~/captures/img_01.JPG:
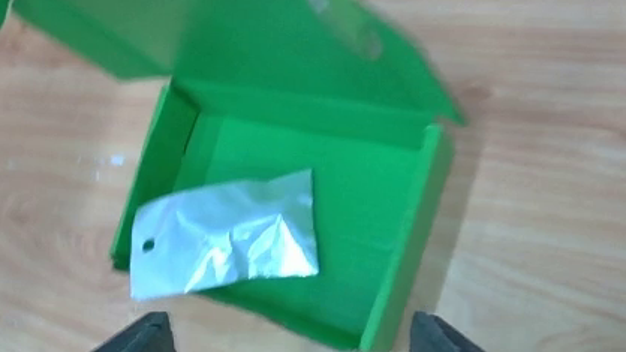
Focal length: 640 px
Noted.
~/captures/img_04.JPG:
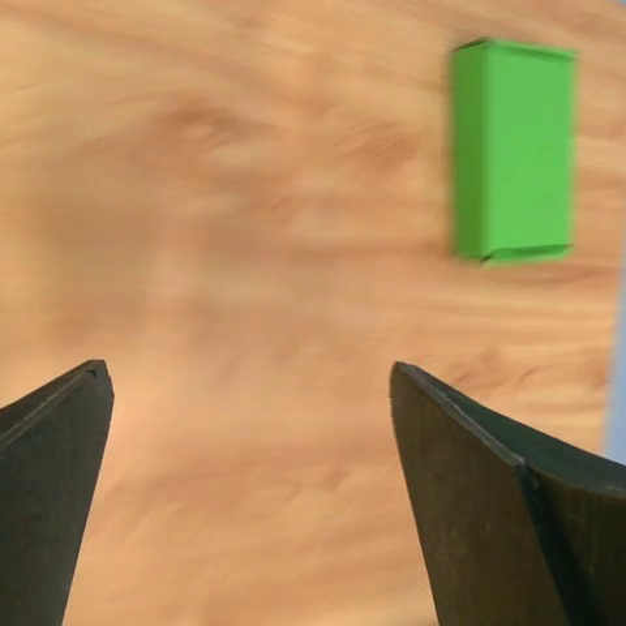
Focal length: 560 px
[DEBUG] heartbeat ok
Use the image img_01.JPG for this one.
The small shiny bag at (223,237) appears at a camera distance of 255 millimeters.
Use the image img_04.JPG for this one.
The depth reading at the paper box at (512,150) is 343 millimeters.
